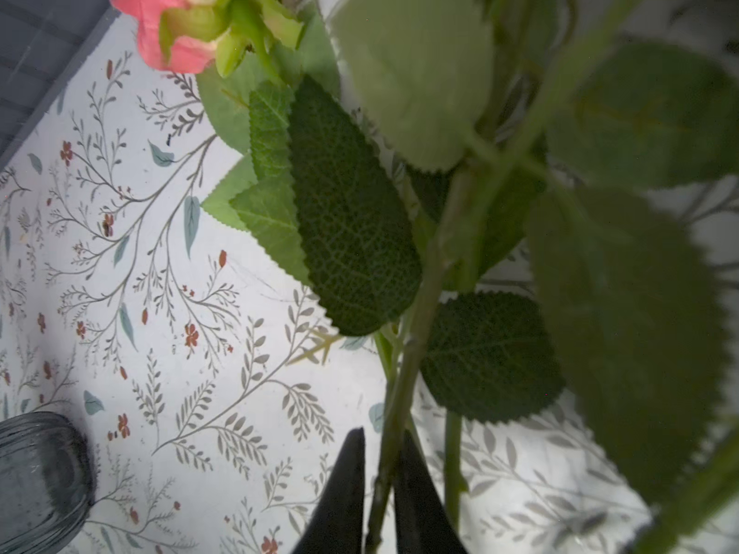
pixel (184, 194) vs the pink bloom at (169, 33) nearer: The pink bloom at (169, 33).
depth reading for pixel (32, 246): 0.28 m.
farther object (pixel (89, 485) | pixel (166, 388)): Pixel (89, 485).
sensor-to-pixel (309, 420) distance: 0.14 m.
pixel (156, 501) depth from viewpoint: 0.21 m.
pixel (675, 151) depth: 0.08 m.
